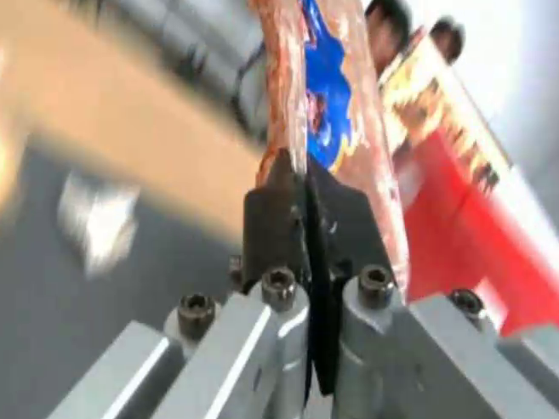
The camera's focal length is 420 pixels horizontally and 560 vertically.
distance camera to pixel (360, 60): 6.6 inches
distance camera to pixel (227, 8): 130.2 inches
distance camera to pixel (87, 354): 11.7 inches
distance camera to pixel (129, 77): 22.6 inches
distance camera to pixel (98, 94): 19.1 inches
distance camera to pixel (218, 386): 2.9 inches
